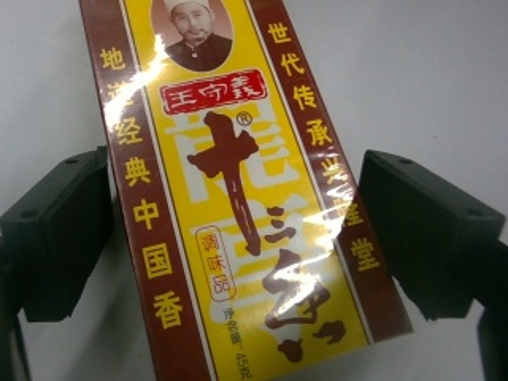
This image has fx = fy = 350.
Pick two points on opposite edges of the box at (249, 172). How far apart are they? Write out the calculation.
Actual size ~ 5.6 cm
Opposite edges: (120, 201), (341, 153)
Size in pixels = sqrt((341 - 120)**2 + (201 - 153)**2) = 226 px
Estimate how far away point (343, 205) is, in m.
0.084
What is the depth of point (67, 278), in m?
0.070
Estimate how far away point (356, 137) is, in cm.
12.0
